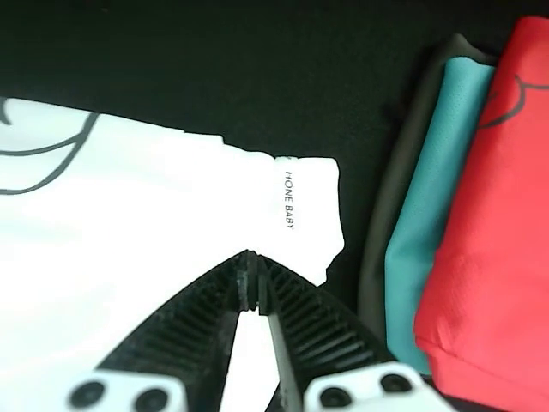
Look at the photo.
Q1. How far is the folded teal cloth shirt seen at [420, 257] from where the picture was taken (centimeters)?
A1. Around 17.3 centimeters.

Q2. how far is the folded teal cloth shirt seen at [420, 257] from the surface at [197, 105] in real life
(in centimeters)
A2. That's roughly 12.6 centimeters.

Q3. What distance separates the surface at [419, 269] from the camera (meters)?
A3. Its depth is about 0.171 meters.

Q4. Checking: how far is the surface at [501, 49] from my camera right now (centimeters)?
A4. The camera is 18.6 centimeters from the surface at [501, 49].

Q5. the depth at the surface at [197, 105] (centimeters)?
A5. Close to 19.1 centimeters.

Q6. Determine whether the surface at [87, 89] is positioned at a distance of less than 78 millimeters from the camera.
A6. nope

